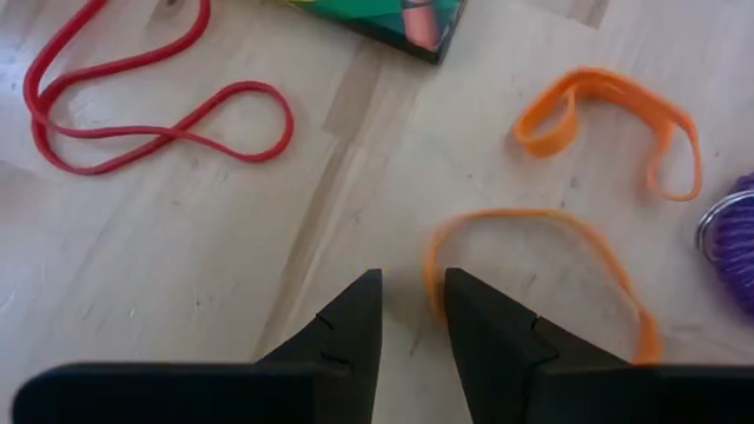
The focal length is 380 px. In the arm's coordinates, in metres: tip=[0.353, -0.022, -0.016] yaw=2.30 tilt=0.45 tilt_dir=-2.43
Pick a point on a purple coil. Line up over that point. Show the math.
Purple coil: pixel (734, 223)
Spot straight below the gripper: (414, 281)
Offset right in the image ≈ 0.090 m
Offset up in the image ≈ 0.016 m
Image right, in the arm's axes = (cos(yaw), sin(yaw)) = (cos(2.30), sin(2.30)) = (-0.666, 0.746)
Image up, in the arm's axes = (-sin(yaw), cos(yaw)) = (-0.746, -0.666)
Move = offset right × image right + offset up × image up = 0.090 × (-0.666, 0.746) + 0.016 × (-0.746, -0.666) = (-0.072, 0.056) m
Goal = tip + move = (0.353, -0.022) + (-0.072, 0.056) = (0.281, 0.034) m
Distance to move = √((-0.072)² + 0.056²) = 0.091 m
Lined up to begin with (within 0.02 m)? 0.091 ≥ 0.02, so no
